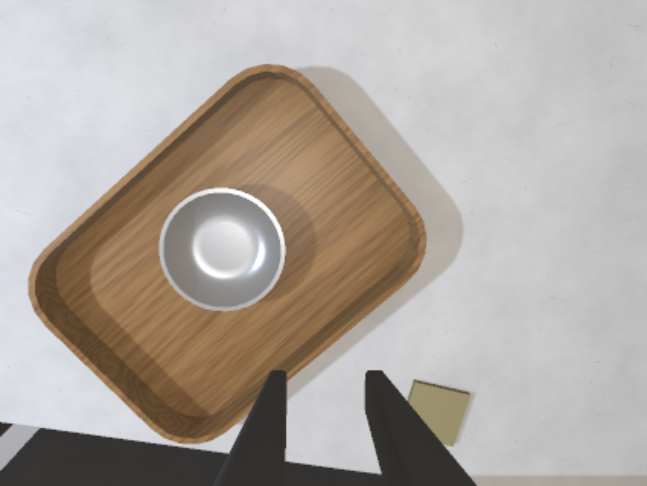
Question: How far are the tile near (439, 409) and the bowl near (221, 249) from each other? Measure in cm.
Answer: 21.2 centimetres.

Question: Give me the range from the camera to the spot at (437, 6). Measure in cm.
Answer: 30.7 centimetres.

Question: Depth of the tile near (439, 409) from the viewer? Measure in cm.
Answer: 36.3 centimetres.

